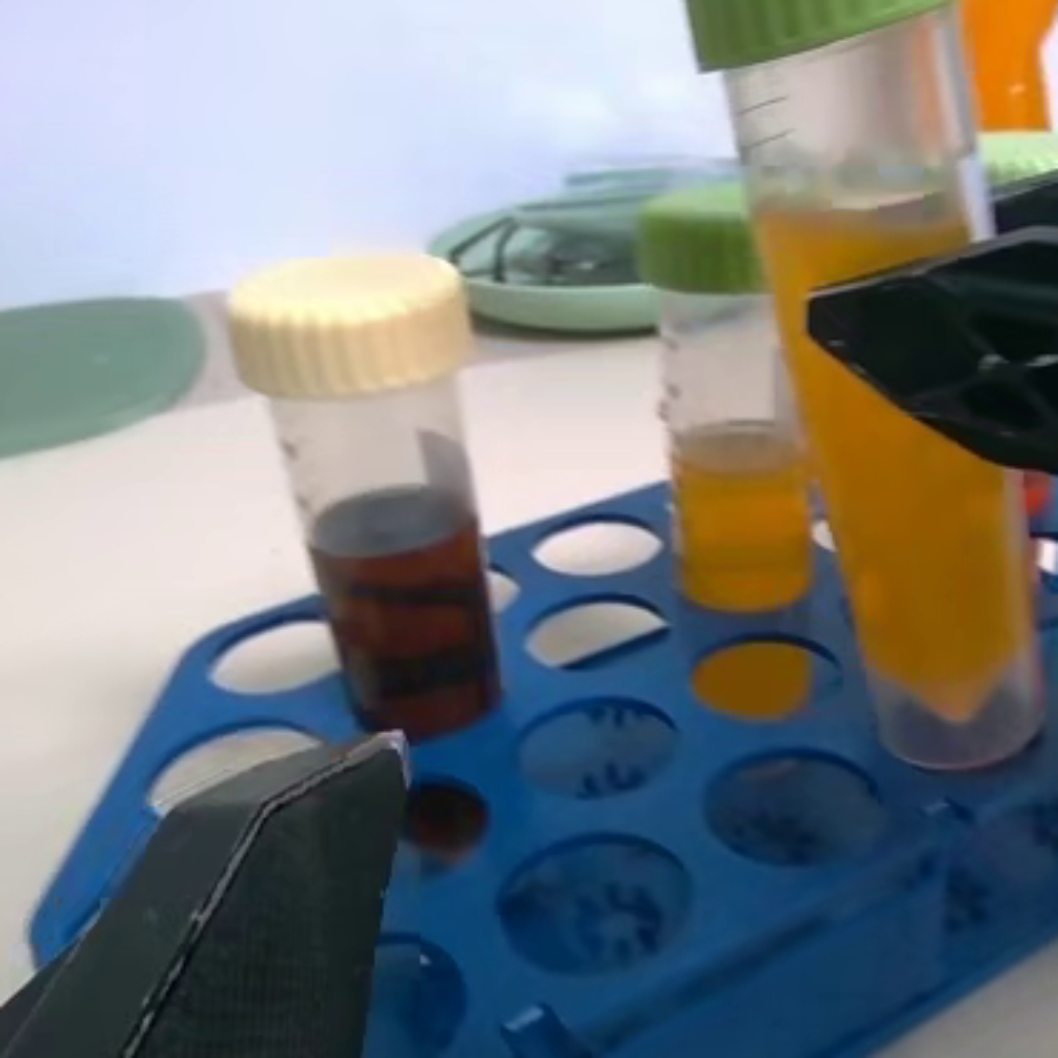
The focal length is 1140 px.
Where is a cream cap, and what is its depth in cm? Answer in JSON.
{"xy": [367, 324], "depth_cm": 15.2}
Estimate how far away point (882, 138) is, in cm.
12.8
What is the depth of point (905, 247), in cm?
13.4
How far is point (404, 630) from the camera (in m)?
0.180
